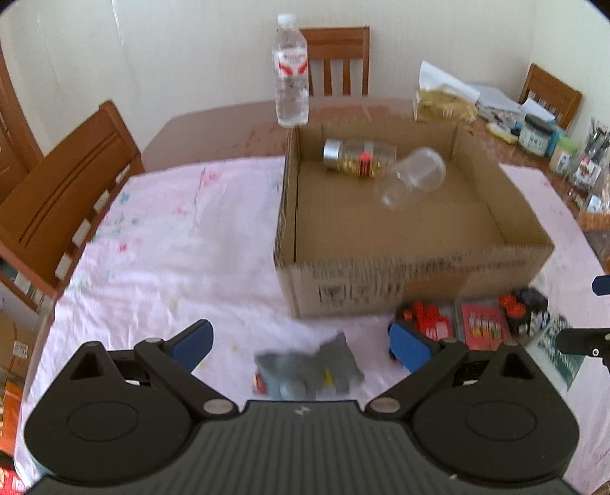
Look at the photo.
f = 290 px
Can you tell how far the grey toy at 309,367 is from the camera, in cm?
17.6 cm
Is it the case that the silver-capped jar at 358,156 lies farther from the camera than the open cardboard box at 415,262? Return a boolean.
true
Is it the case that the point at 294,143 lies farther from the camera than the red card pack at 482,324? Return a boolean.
true
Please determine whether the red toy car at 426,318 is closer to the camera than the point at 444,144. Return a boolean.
true
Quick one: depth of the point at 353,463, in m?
0.042 m
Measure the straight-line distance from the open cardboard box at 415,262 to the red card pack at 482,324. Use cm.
9.5 cm
